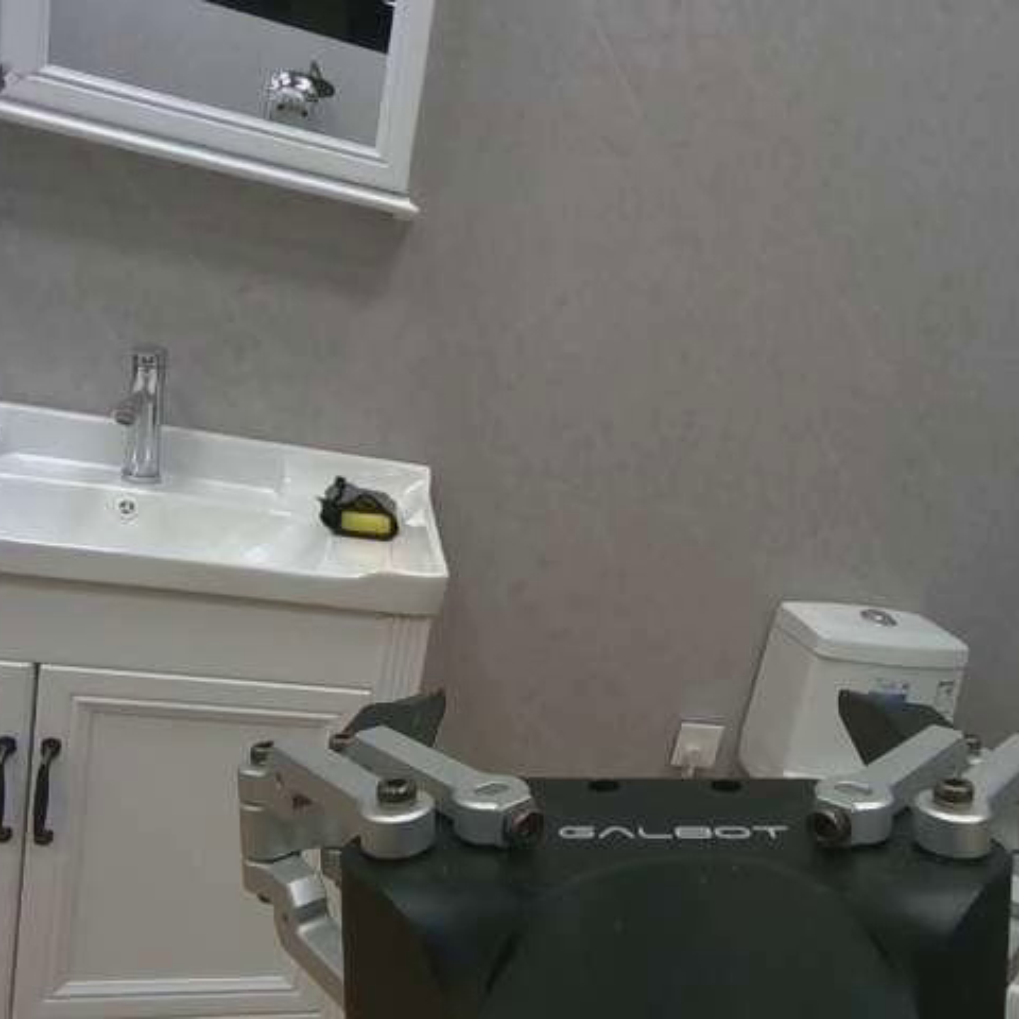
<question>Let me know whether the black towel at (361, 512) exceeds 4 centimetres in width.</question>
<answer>Yes.</answer>
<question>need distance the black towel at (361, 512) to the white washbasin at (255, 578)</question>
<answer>28.4 centimetres.</answer>
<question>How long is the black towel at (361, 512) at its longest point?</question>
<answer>11.6 centimetres.</answer>
